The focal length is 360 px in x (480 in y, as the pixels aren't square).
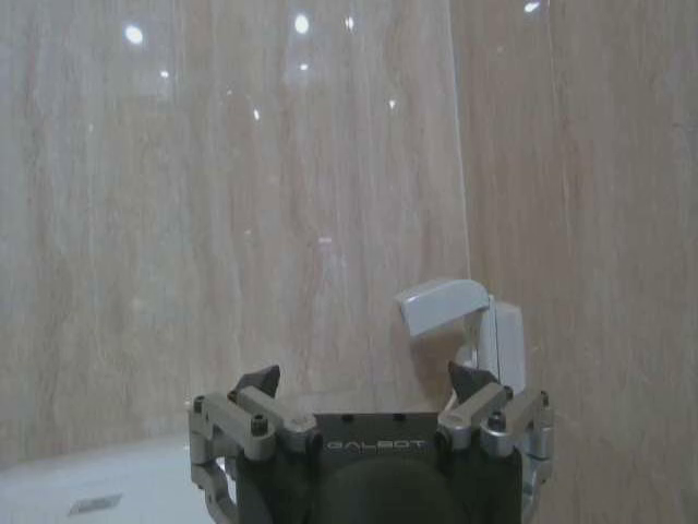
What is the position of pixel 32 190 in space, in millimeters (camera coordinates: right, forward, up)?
(-530, 573, 90)

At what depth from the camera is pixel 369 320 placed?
58.9 centimetres

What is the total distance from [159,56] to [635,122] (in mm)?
681

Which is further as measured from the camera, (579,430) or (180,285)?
(180,285)

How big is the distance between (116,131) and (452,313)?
589mm

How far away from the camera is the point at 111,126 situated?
59.0 cm

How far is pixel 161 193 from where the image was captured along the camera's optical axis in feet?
1.911

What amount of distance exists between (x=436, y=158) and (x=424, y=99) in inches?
3.33

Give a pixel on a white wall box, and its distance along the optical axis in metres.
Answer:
(509,343), 0.453 metres

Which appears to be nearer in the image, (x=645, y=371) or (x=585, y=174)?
(x=645, y=371)

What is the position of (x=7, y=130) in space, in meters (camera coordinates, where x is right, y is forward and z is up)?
(-0.579, 0.582, 0.167)

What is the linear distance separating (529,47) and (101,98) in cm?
66.4

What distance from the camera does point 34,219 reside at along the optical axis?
56.9 centimetres

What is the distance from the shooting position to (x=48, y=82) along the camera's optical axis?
23.42 inches

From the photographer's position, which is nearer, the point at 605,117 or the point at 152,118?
the point at 605,117

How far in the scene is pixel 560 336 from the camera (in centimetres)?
37.6

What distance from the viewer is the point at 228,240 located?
58.1 cm

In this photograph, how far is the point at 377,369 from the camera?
1.912ft
